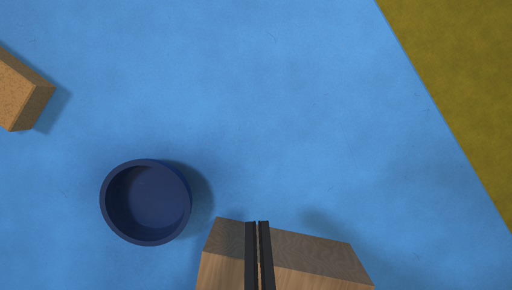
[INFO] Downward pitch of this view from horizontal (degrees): 79
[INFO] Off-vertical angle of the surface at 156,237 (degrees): 8
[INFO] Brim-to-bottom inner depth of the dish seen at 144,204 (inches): 0.5
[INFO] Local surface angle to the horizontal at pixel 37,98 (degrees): 90
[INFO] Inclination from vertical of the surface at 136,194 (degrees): 90
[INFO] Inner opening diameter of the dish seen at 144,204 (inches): 1.9
